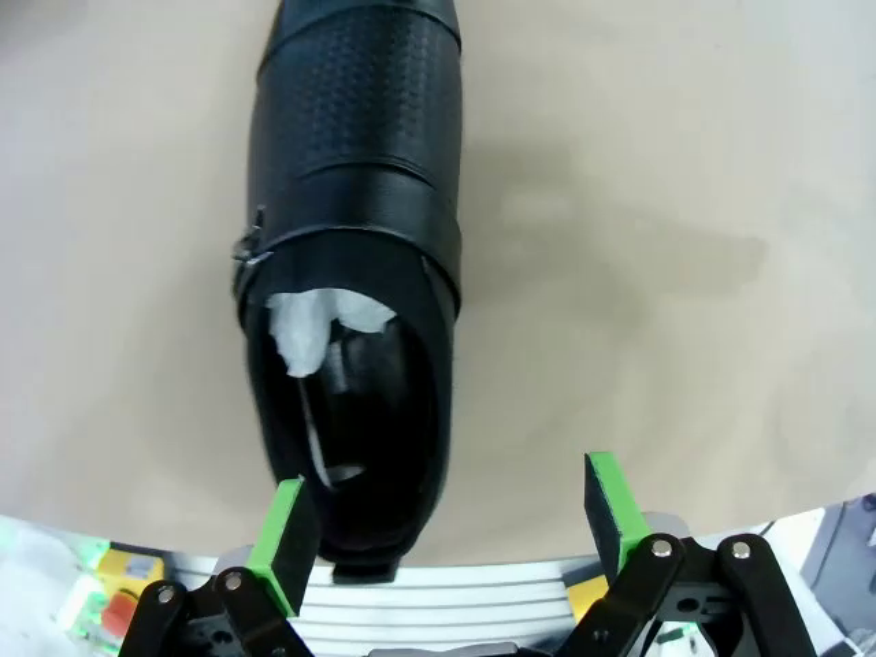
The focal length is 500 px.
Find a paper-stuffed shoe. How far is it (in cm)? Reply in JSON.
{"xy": [359, 247], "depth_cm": 13.2}
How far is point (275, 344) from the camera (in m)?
0.148
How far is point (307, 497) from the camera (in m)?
0.131
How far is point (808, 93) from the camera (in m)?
0.209
